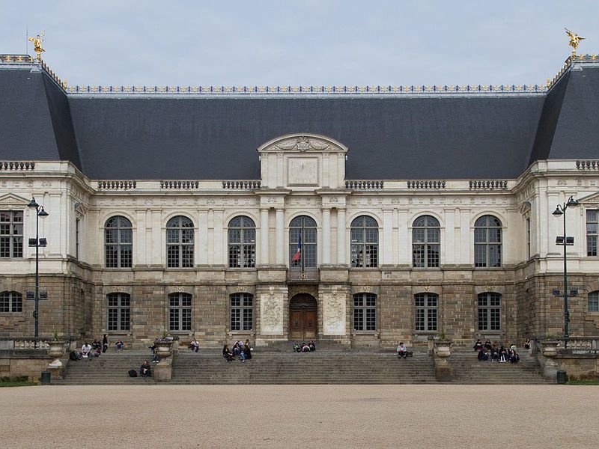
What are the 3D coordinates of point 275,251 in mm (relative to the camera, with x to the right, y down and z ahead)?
(-1291, 1411, 60443)

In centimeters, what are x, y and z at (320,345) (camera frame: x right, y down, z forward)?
(110, 622, 5859)

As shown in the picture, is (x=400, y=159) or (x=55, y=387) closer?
(x=55, y=387)

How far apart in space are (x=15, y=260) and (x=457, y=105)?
26.2 metres

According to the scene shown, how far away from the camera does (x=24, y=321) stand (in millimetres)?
55491

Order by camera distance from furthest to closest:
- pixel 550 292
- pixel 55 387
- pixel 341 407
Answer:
pixel 550 292, pixel 55 387, pixel 341 407

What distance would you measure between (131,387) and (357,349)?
59.6ft

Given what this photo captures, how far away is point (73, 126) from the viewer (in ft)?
208

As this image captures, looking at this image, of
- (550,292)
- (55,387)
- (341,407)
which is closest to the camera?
(341,407)

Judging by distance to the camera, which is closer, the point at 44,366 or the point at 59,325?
the point at 44,366

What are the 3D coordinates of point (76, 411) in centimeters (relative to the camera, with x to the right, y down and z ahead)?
(-557, 469, 2852)

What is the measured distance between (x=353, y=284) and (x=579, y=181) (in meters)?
12.9

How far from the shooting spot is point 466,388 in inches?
1560

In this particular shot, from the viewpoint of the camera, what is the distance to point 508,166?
2432 inches

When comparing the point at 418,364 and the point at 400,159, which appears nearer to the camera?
the point at 418,364

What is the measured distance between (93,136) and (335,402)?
35389mm

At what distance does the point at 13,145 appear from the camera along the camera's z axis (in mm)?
56994

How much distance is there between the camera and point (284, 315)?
5950 cm

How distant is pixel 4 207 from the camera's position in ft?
185

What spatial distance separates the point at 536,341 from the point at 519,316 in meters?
12.6

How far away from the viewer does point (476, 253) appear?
60.7 metres

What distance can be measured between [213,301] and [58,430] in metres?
36.5

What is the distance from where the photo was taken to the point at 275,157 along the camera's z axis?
197ft
